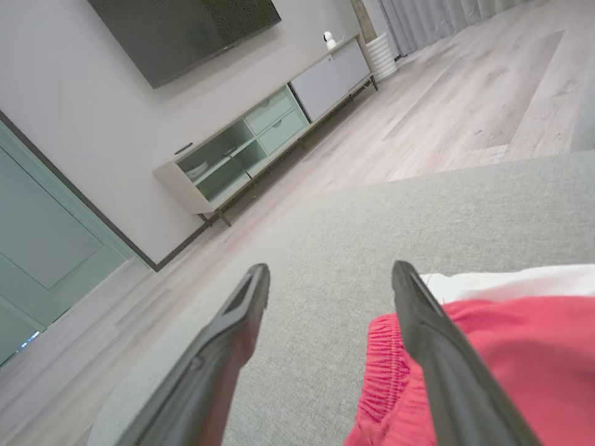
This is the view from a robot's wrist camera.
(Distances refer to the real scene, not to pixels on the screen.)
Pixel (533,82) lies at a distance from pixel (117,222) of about 7.5 ft.
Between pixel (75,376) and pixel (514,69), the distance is 8.7 ft.
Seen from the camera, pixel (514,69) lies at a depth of 4.8 ft.
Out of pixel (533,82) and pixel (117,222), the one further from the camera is pixel (117,222).
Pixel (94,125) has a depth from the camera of 6.1 ft.
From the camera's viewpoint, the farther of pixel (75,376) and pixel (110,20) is pixel (110,20).
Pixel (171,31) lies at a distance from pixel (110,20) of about 1.1 ft.
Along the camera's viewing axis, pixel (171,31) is 6.6 ft out.
